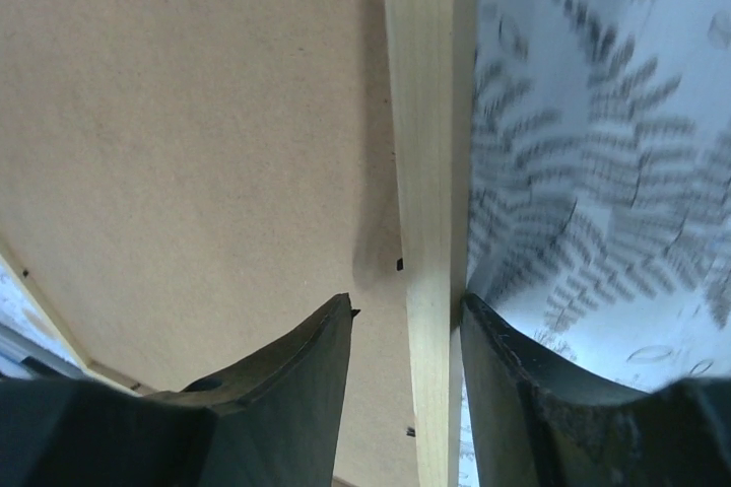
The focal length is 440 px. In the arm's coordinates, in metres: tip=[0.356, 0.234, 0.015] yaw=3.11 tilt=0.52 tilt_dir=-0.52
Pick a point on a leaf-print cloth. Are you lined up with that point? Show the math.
Leaf-print cloth: pixel (651, 220)
Spot straight below the gripper: (403, 302)
Offset right in the image ≈ 0.064 m
Offset up in the image ≈ 0.043 m
Image right, in the arm's axes = (cos(yaw), sin(yaw)) = (cos(3.11), sin(3.11)) = (-1.000, 0.032)
Image up, in the arm's axes = (-sin(yaw), cos(yaw)) = (-0.032, -1.000)
Move = offset right × image right + offset up × image up = 0.064 × (-1.000, 0.032) + 0.043 × (-0.032, -1.000) = (-0.065, -0.041) m
New position = tip + move = (0.356, 0.234) + (-0.065, -0.041) = (0.291, 0.193) m
Distance to move = √((-0.065)² + (-0.041)²) = 0.077 m
Lined up (within 0.02 m)? 0.077 ≥ 0.02, so no
